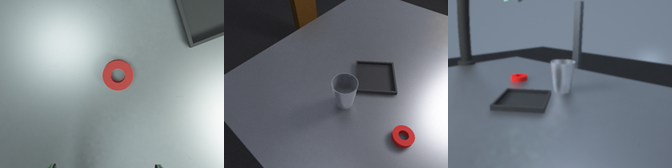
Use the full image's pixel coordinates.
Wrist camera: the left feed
Along the camera's viewing axis, the point at (x=210, y=30) is 43.6 cm out.
The point at (x=41, y=41) lies at a distance from the point at (x=106, y=45) of about 14.6 cm.
Along the camera's viewing axis, the point at (x=41, y=41) is 46.2 cm out.
The point at (x=106, y=45) is at a depth of 45.8 cm.
The image puts the point at (x=81, y=44) at a depth of 46.0 cm.
From where the picture was taken, the point at (x=54, y=4) is about 44.1 cm away.
From the lens, the point at (x=172, y=74) is about 46.6 cm away.
The camera's distance to the point at (x=35, y=18) comes out to 45.0 cm.
